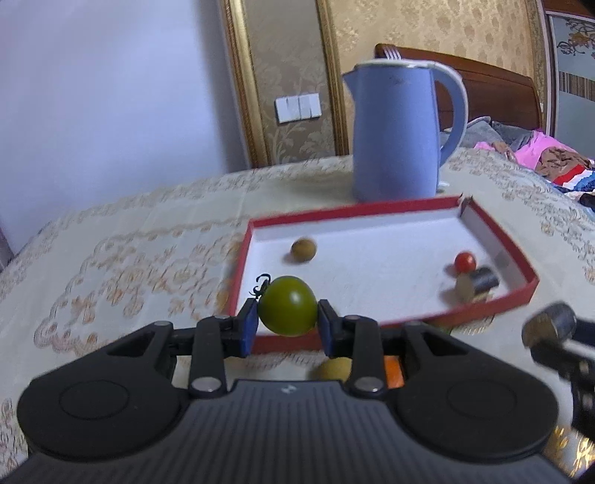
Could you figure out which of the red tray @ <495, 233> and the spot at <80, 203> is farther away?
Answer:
The spot at <80, 203>
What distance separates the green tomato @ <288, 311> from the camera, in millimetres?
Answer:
131 millimetres
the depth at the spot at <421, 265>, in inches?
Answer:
11.6 inches
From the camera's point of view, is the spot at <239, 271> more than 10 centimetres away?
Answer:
Yes
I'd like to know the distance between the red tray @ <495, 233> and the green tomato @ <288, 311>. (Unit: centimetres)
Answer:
30.9 centimetres
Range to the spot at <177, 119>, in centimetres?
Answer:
91.2 centimetres
